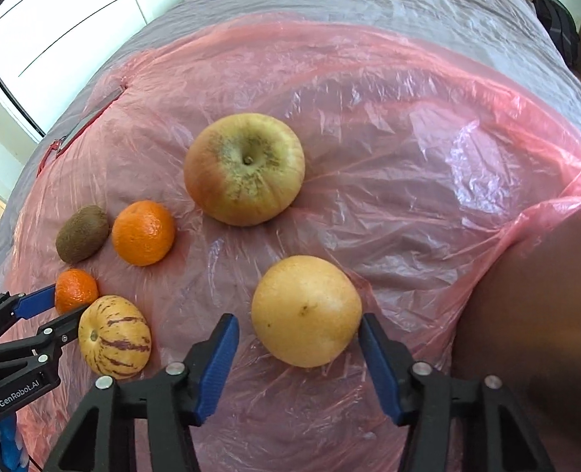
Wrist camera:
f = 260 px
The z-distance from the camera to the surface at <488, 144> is 0.14 meters.
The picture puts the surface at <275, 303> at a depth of 0.10 meters.
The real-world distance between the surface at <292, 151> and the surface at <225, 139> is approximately 0.04 meters.
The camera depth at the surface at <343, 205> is 0.14 meters.
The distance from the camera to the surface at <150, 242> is 0.14 meters.
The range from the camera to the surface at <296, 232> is 0.15 meters.
